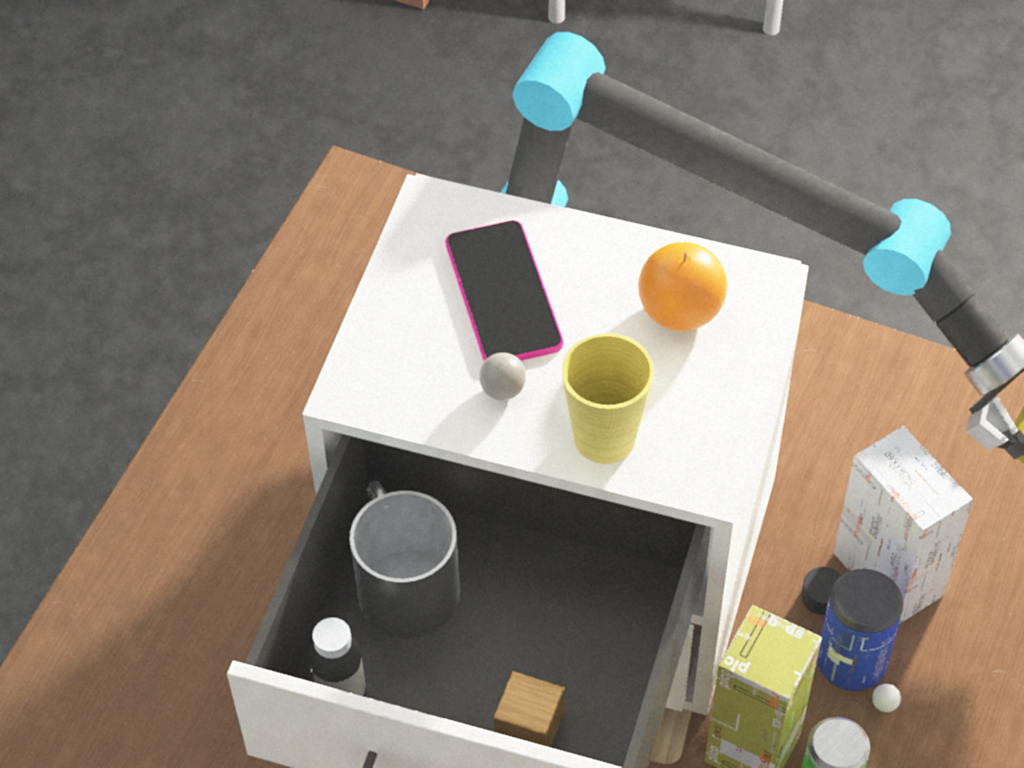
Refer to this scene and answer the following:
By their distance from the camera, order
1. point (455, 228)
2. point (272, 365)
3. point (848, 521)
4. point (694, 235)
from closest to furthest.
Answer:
point (455, 228) < point (848, 521) < point (272, 365) < point (694, 235)

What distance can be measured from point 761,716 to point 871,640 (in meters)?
0.146

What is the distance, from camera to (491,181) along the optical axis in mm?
3628

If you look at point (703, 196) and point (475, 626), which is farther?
point (703, 196)

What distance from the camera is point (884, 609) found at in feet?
6.395

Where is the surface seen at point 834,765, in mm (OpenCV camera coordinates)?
(275, 326, 1849)

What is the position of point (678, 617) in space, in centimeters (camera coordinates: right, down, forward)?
(13.4, 18.8, 174.5)

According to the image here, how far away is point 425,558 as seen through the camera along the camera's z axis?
1.910m

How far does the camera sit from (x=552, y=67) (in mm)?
1924

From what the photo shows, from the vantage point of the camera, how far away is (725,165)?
1957 millimetres

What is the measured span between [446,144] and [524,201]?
69.21 inches

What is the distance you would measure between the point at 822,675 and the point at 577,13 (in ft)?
6.690

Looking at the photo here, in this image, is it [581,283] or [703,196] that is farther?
[703,196]

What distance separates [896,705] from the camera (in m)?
2.011

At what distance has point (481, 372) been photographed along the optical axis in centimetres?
179.6

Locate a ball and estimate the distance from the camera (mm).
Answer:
(502, 376), 1785 mm

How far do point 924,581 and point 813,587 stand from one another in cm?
10.7

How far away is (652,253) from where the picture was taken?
1834 mm

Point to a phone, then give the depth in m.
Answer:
(504, 291), 1.872 m
